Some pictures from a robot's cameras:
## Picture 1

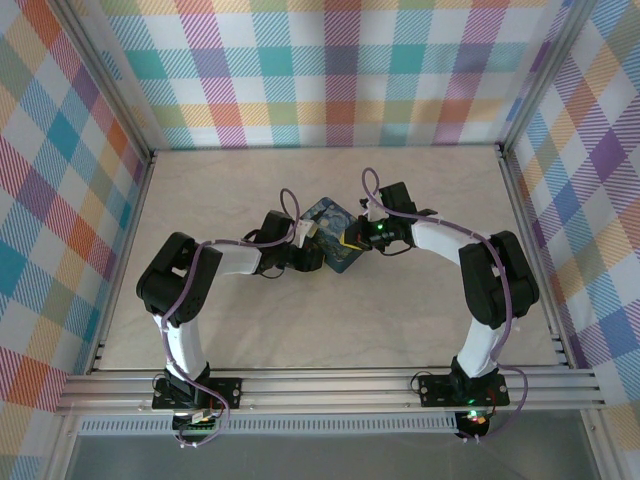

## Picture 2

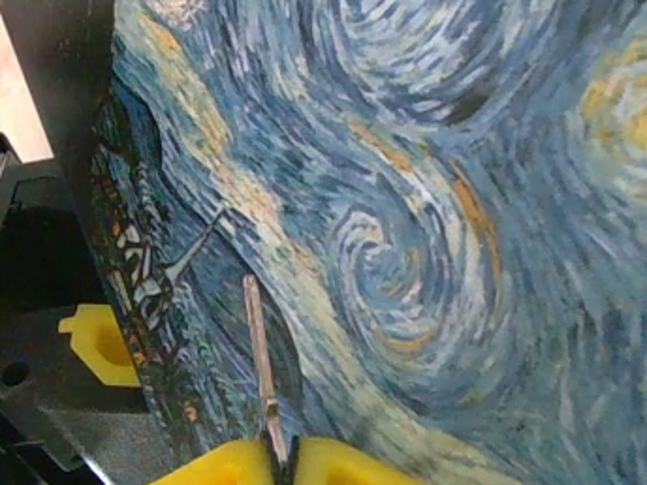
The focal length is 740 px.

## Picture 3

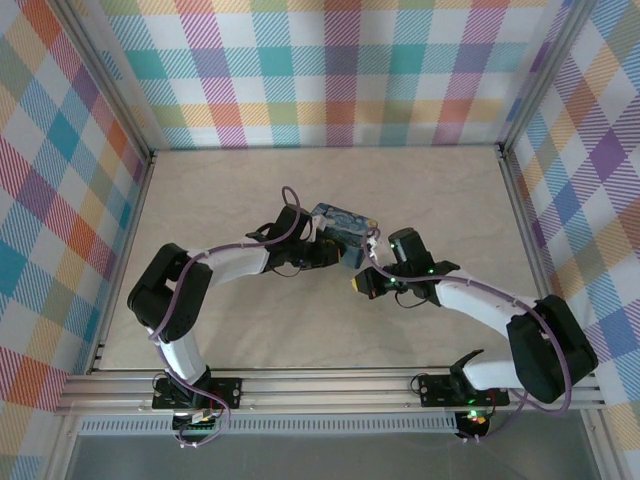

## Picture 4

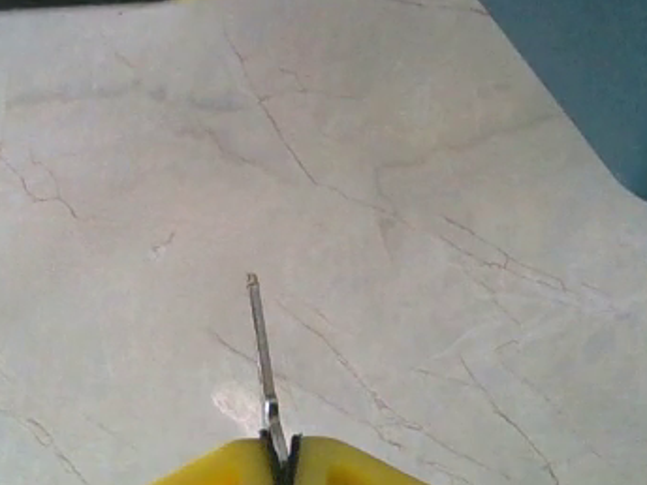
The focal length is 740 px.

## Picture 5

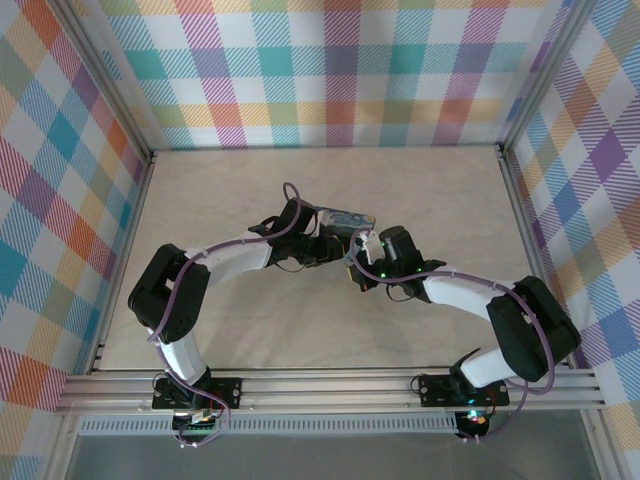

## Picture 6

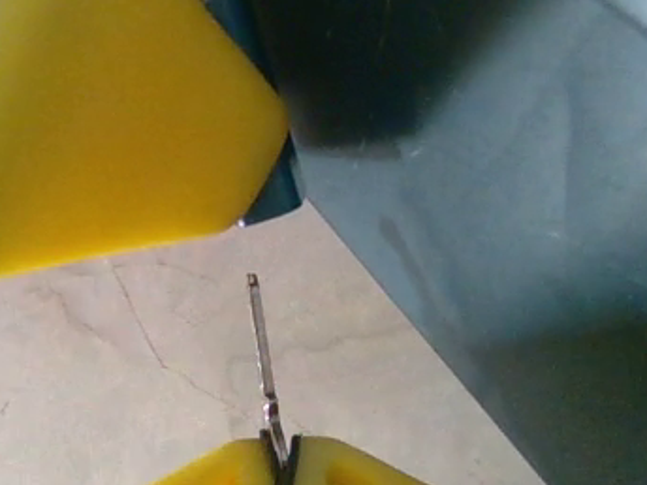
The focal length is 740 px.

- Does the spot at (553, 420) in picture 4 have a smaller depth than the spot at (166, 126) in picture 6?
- No.
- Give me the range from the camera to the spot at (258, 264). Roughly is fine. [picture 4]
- About 196 mm.
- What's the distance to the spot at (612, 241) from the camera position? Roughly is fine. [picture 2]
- About 66 mm.
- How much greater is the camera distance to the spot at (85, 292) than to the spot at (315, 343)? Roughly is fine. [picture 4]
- About 41 mm.
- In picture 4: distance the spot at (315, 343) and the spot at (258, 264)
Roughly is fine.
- About 27 mm.
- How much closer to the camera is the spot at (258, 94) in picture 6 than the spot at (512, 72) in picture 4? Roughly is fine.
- 94 mm.
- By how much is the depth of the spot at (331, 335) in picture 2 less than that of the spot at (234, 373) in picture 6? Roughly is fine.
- 75 mm.
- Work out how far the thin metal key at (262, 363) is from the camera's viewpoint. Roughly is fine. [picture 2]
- About 103 mm.
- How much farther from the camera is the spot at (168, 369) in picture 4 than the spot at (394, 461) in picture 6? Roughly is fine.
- 51 mm.
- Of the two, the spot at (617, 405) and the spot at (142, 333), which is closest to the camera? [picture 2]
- The spot at (617, 405).
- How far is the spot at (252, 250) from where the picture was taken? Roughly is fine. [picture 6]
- About 177 mm.
